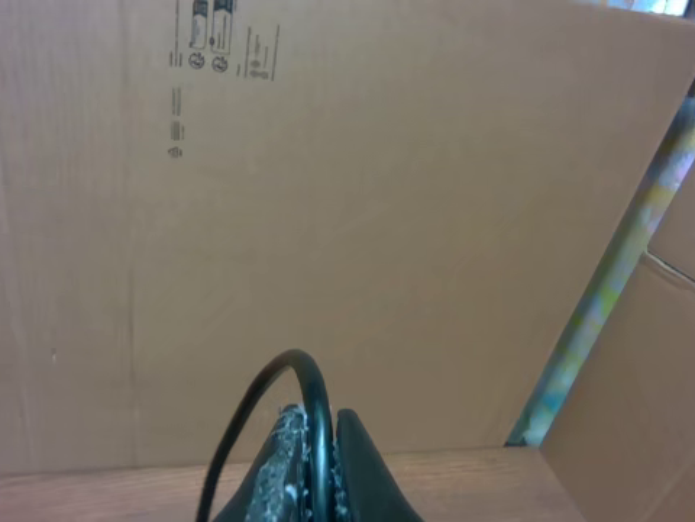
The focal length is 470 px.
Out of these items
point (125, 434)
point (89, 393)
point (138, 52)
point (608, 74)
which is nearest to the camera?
point (138, 52)

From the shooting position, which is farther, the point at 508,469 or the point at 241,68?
the point at 508,469

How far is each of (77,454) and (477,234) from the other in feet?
2.237

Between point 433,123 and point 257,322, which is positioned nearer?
point 433,123

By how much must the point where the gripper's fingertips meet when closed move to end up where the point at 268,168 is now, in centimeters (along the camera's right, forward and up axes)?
(-9.1, 46.4, 14.5)

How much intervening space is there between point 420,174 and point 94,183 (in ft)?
1.283

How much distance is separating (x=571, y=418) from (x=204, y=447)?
64.4 centimetres

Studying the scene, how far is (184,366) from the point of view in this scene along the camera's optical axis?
66.6 cm

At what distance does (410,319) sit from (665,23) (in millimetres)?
496

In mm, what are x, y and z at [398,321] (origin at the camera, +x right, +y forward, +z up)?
(77, 713, -90)

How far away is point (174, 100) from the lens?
0.502 meters

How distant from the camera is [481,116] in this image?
1.920 ft

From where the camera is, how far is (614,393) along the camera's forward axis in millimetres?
771

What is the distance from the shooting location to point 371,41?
51.6cm

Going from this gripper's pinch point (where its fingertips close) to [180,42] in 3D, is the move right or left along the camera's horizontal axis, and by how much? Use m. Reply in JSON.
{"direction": "left", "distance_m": 0.170}

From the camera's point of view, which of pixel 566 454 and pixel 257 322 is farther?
pixel 566 454

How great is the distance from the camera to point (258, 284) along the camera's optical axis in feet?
2.069

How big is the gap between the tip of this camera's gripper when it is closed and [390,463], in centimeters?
80.6

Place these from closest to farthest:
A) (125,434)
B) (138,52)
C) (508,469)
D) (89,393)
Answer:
(138,52) → (89,393) → (125,434) → (508,469)

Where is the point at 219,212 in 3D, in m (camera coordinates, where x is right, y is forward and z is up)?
(-0.158, 0.572, 0.060)

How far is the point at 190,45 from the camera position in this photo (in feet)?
1.579

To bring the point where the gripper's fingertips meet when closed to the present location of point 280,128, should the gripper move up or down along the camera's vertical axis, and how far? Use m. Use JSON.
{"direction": "up", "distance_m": 0.188}

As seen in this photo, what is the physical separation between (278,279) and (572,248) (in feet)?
1.449

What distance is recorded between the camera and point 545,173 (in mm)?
643

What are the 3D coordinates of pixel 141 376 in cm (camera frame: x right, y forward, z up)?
(-29.5, 65.9, -16.4)

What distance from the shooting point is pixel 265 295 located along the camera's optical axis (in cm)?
64.0

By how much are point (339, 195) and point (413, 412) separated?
1.404 ft
